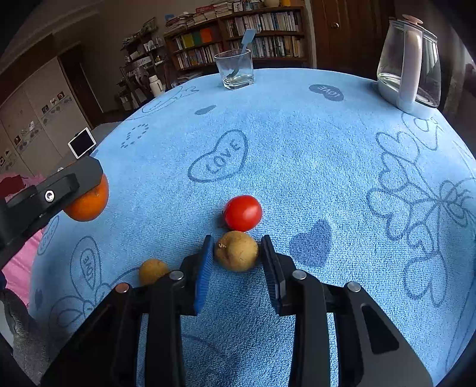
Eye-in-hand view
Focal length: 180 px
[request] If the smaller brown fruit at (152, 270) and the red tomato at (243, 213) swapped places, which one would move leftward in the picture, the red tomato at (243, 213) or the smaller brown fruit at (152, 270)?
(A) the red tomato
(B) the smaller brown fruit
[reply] (A) the red tomato
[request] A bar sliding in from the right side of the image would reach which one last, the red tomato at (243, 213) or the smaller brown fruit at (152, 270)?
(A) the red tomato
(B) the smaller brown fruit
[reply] (B) the smaller brown fruit
